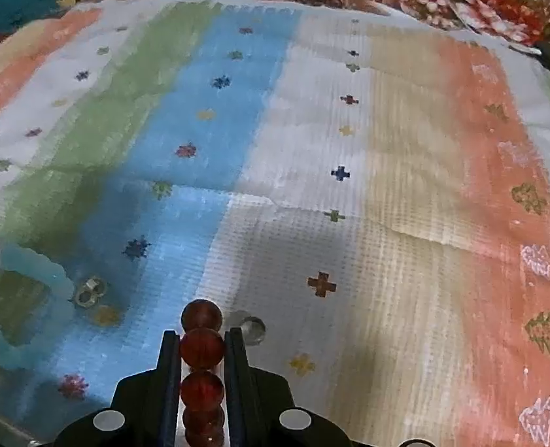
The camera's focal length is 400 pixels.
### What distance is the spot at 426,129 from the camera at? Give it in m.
0.389 meters

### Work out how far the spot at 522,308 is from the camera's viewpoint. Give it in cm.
26.7 centimeters

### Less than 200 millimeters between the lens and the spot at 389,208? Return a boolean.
false

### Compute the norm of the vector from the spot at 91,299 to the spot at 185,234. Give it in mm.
87 millimeters

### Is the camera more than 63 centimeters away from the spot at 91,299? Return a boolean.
false

